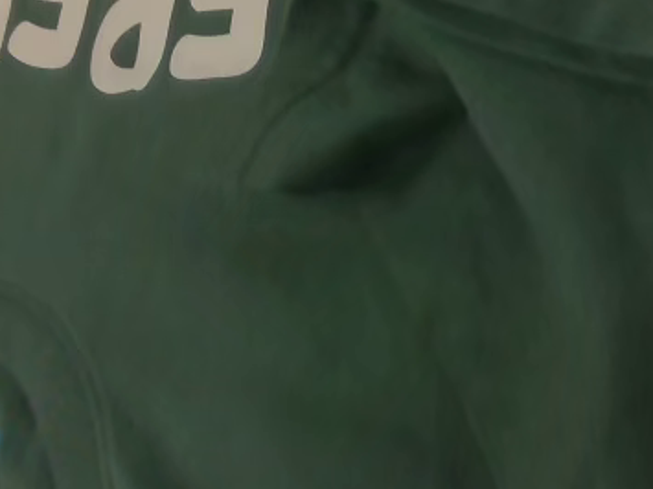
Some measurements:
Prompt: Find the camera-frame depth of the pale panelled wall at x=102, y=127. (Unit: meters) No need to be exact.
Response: no pale panelled wall in view

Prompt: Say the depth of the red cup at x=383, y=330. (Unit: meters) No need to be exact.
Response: not found

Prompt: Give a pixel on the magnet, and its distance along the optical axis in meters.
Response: not in the image

